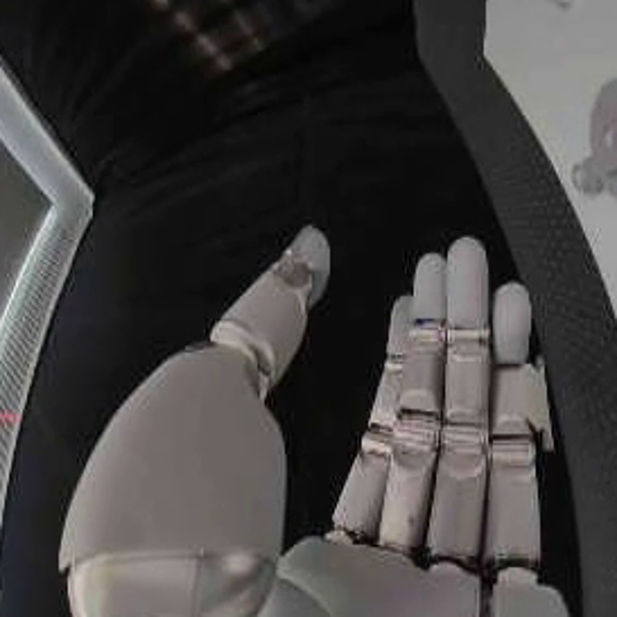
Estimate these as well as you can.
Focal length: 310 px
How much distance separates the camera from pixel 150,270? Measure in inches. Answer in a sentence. Pixel 150,270 has a depth from the camera of 43.3in.
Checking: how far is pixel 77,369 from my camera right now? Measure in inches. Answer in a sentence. The photo places pixel 77,369 at a depth of 41.3in.
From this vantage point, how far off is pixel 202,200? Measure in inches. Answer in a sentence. From the lens, pixel 202,200 is about 45.3in away.
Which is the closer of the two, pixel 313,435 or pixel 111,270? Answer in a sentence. Between pixel 313,435 and pixel 111,270, the lens is nearest to pixel 313,435.
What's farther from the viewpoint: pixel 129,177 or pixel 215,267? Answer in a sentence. Out of pixel 129,177 and pixel 215,267, the one further from the camera is pixel 129,177.
